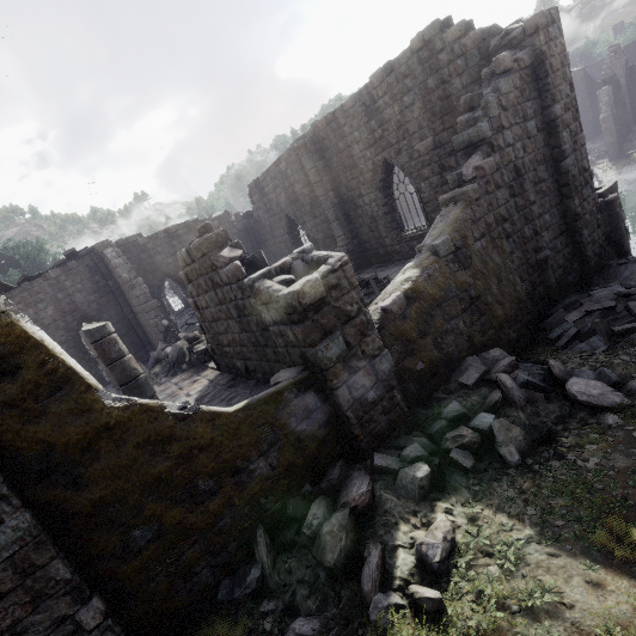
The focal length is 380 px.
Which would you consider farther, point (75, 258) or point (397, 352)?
point (75, 258)

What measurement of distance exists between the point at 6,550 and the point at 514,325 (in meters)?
10.7

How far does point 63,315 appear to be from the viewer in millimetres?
21103

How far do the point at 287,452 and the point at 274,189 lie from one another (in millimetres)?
18918

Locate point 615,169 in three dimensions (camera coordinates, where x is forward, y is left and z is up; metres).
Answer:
(33.09, -24.66, 12.28)

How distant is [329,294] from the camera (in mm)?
6429

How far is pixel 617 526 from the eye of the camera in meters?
4.53

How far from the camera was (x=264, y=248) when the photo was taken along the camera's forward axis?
26.9 metres

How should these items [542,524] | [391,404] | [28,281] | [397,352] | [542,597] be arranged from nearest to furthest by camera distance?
[542,597] → [542,524] → [391,404] → [397,352] → [28,281]

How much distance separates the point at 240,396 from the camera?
10070mm

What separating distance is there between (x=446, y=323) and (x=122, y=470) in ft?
22.6

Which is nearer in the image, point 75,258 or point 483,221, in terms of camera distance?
point 483,221

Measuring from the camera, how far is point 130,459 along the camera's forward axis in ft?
16.5

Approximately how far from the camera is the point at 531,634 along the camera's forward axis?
12.6 feet

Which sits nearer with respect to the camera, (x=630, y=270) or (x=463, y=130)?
(x=463, y=130)

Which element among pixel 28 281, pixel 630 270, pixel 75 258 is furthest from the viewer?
pixel 75 258

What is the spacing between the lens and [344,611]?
15.3 feet

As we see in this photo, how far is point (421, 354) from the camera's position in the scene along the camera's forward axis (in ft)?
26.3

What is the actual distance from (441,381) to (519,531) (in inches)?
143

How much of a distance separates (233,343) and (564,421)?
7735 millimetres

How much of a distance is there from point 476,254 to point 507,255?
1.22 metres

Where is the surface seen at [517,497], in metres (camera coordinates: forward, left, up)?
(5.52, -2.90, -2.64)

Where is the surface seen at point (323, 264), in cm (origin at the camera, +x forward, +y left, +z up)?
(663, -8, 90)
